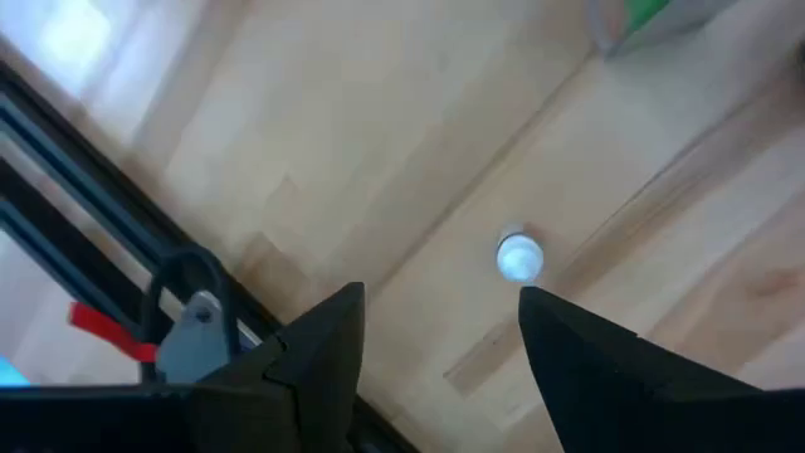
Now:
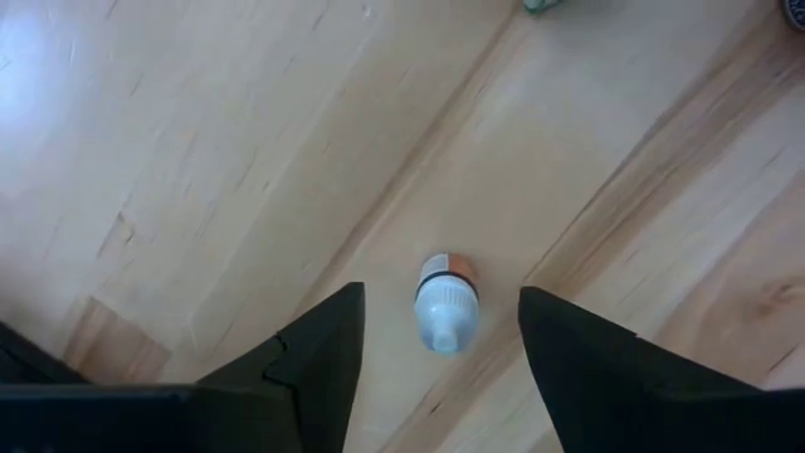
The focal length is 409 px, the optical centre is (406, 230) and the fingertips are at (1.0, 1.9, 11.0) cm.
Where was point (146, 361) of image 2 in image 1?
[289, 282]
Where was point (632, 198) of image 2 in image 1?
[663, 198]
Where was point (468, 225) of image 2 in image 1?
[538, 204]
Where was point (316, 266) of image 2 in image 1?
[420, 227]
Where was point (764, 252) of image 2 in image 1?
[769, 247]
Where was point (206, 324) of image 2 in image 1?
[337, 262]
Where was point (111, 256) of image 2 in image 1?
[277, 204]
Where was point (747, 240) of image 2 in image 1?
[755, 238]
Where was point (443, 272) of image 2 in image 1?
[518, 234]
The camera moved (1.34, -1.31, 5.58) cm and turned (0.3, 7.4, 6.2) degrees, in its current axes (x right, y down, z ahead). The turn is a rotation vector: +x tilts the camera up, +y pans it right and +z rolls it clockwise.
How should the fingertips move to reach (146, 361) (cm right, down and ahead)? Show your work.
Match in image 1: (289, 282)
Lens distortion: small
Corrected for the turn = (289, 282) rotated by (-0.3, -7.4, -6.2) degrees = (236, 302)
Parallax in x = 236 - 146 = 90 px
Pixels from centre = 236 - 406 = -170 px
Depth = (focal length * move right - pixels from centre * move ahead) / parallax = (409 * 1.34 - (-170) * 5.58) / 90 = (548.06 - (-948.6)) / 90 = 1496.66 / 90 = 16.6 cm
Right of the camera = (x - centre x) * depth / focal length = (146 - 406) * 16.6 / 409 = -10.6 cm
Down from the camera = (y - centre y) * depth / focal length = (361 - 230) * 16.6 / 409 = 5.3 cm
Offset = (right, down, depth) - fingertips = (-10.6, 5.3, 16.6) - (1.0, 1.9, 11.0) = (-11.6, 3.4, 5.6) cm
Between the fingers? no
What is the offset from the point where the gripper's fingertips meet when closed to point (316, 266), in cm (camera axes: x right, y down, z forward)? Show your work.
Match in image 1: (420, 227)
Lens distortion: small
Corrected for the turn = (420, 227) rotated by (-0.3, -7.4, -6.2) degrees = (367, 230)
Parallax in x = 367 - 316 = 51 px
Pixels from centre = 367 - 406 = -39 px
Depth = (focal length * move right - pixels from centre * move ahead) / parallax = (409 * 1.34 - (-39) * 5.58) / 51 = (548.06 - (-217.62)) / 51 = 765.68 / 51 = 15.0 cm
Right of the camera = (x - centre x) * depth / focal length = (316 - 406) * 15.0 / 409 = -3.3 cm
Down from the camera = (y - centre y) * depth / focal length = (266 - 230) * 15.0 / 409 = 1.3 cm
Offset = (right, down, depth) - fingertips = (-3.3, 1.3, 15.0) - (1.0, 1.9, 11.0) = (-4.3, -0.6, 4.0) cm
Between the fingers? no
